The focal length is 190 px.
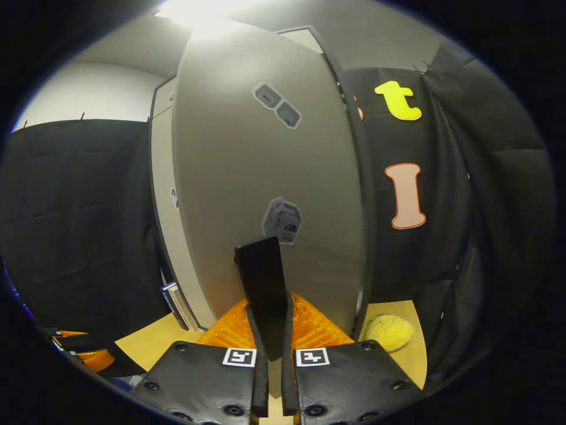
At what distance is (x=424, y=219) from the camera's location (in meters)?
0.629

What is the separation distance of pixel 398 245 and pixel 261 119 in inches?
30.74

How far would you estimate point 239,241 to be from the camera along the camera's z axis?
0.128 metres

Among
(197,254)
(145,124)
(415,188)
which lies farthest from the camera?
(145,124)

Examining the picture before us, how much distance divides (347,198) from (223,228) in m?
0.158

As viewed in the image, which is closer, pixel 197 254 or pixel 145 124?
pixel 197 254

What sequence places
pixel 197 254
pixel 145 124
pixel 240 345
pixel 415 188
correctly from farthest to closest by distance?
pixel 145 124, pixel 415 188, pixel 197 254, pixel 240 345

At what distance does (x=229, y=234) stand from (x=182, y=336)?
2.624ft

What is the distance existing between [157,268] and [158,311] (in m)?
0.405

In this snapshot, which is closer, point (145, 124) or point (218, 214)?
point (218, 214)

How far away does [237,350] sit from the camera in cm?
6.0

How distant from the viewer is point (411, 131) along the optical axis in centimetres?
59.2

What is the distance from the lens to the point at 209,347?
0.059 meters

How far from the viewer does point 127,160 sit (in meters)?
1.016

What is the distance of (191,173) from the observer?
0.353 ft

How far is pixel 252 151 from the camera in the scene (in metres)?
0.129

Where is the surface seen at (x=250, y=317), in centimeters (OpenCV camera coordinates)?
(-1.9, 7.2, 9.7)

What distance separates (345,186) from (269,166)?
0.384ft

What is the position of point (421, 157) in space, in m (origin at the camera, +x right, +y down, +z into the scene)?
(0.576, -0.258, 0.597)

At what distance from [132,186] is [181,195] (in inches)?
55.91

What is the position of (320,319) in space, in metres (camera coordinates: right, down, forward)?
(0.023, 0.071, 0.094)

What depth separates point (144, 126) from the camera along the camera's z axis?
1.135 metres

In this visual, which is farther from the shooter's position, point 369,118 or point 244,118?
point 369,118
